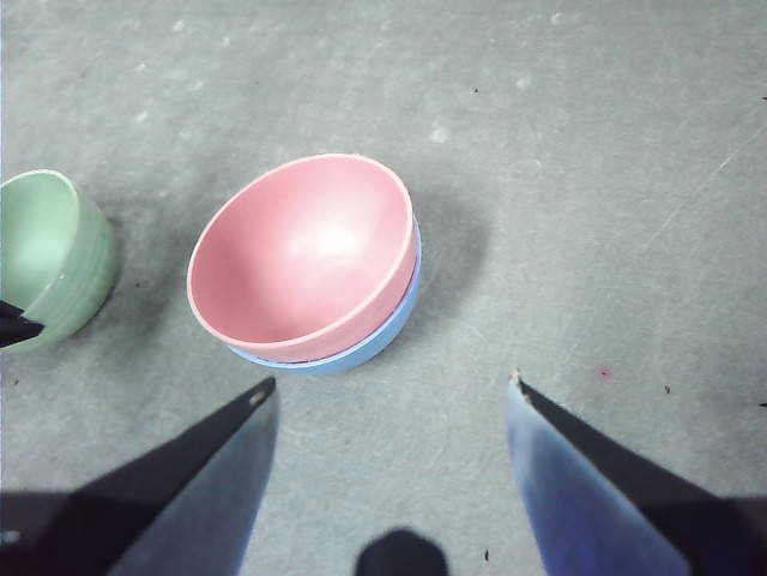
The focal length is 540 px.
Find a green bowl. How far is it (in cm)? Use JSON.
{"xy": [54, 219], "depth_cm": 45.8}
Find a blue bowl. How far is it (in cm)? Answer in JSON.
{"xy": [366, 348], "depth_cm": 31.7}
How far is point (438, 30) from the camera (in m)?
0.533
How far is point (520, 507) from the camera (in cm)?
32.2
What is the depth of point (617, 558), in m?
0.082
